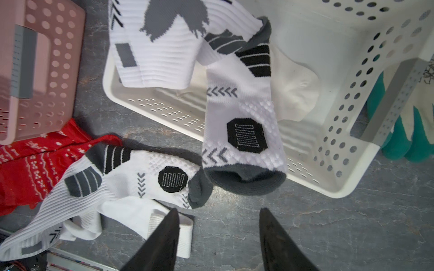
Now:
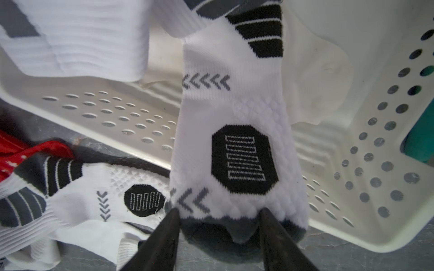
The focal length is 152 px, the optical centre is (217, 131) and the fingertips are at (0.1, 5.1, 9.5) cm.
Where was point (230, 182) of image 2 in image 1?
[239, 146]
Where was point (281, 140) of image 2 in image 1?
[270, 126]
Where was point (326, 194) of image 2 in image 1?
[305, 169]
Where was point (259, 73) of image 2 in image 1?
[256, 86]
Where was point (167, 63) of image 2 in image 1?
[196, 81]
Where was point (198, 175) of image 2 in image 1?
[220, 142]
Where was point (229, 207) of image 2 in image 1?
[239, 158]
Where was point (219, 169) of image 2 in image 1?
[232, 140]
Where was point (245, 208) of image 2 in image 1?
[248, 160]
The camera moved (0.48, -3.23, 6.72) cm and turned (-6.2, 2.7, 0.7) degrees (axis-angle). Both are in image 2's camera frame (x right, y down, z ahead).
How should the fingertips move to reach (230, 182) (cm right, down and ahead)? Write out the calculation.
Same point in image 1: (239, 146)
Lens distortion: small
Corrected for the turn = (239, 146) rotated by (6.2, -2.7, -0.7) degrees = (232, 129)
Disparity in y = 129 - 182 = -53 px
Pixels from centre = 129 - 131 = -2 px
Depth = (focal length × move down - pixels from centre × move ahead) / disparity = (152 × (-3.23) - (-2) × 6.72) / (-53) = (-490.96 - (-13.44)) / (-53) = -477.52 / (-53) = 9.0 cm
Right of the camera ≈ 0.8 cm
Down from the camera ≈ 2.8 cm
Offset = (right, down, depth) - fingertips = (0.8, 2.8, 9.0) - (0.1, 5.1, 9.5) = (0.7, -2.3, -0.5) cm
If I closed now, would that point be between the fingertips? no
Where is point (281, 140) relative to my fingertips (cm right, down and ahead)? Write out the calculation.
Same point in image 1: (270, 126)
Lens distortion: small
Corrected for the turn = (270, 126) rotated by (6.2, -2.7, -0.7) degrees = (262, 109)
Disparity in y = 109 - 140 = -31 px
Pixels from centre = 109 - 131 = -22 px
Depth = (focal length × move down - pixels from centre × move ahead) / disparity = (152 × (-3.23) - (-22) × 6.72) / (-31) = (-490.96 - (-147.84)) / (-31) = -343.12 / (-31) = 11.1 cm
Right of the camera = (x - centre x) × depth / focal length = (281 - 217) × 11.1 / 152 = 4.7 cm
Down from the camera = (y - centre y) × depth / focal length = (140 - 131) × 11.1 / 152 = 0.7 cm
Offset = (right, down, depth) - fingertips = (4.7, 0.7, 11.1) - (0.1, 5.1, 9.5) = (4.6, -4.4, 1.6) cm
If I closed now, would that point be between the fingertips? no
